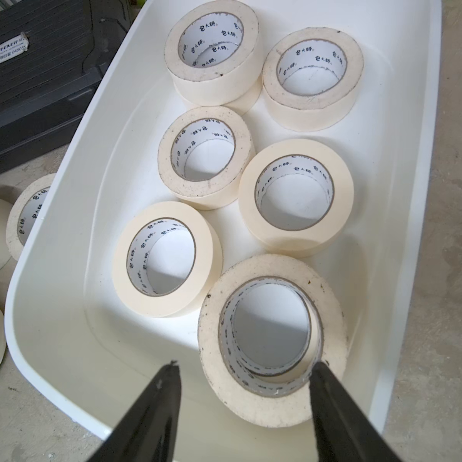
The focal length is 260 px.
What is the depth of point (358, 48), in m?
0.30
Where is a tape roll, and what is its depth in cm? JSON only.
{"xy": [310, 100], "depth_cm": 29.1}
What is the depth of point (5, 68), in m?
0.37
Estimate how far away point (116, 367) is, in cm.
26.2
